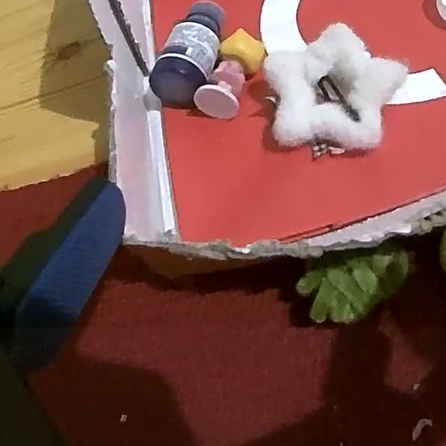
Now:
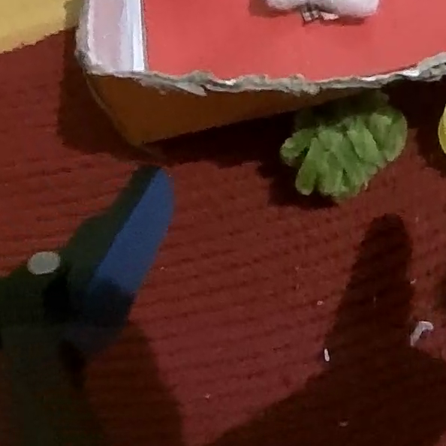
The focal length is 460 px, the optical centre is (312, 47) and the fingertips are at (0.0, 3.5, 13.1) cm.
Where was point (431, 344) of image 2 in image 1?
[431, 437]
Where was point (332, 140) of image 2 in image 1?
[339, 279]
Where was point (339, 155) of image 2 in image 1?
[346, 292]
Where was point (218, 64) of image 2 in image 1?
[236, 223]
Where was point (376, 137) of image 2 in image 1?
[378, 275]
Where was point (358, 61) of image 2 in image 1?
[364, 199]
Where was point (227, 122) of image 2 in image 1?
[248, 264]
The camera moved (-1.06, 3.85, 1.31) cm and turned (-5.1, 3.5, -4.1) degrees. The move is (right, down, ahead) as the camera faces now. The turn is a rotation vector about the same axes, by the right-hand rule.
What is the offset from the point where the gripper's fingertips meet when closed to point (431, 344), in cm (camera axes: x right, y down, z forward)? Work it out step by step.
In image 1: (431, 437)
Lens distortion: too large to triangulate
Estimated depth ≈ 11.2 cm
Right of the camera ≈ 3.5 cm
Down from the camera ≈ 8.8 cm
Offset = (right, down, depth) - fingertips = (3.5, 8.8, 11.2) - (0.0, 3.5, 13.1) = (3.5, 5.3, -1.9) cm
Between the fingers? no
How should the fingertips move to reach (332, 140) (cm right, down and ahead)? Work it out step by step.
In image 1: (339, 279)
Lens distortion: too large to triangulate
Estimated depth ≈ 13.2 cm
Right of the camera = (x - centre x) × depth / focal length = (332 - 312) × 13.2 / 460 = 0.6 cm
Down from the camera = (y - centre y) × depth / focal length = (140 - 47) × 13.2 / 460 = 2.7 cm
Offset = (right, down, depth) - fingertips = (0.6, 2.7, 13.2) - (0.0, 3.5, 13.1) = (0.6, -0.8, 0.1) cm
Between the fingers? yes
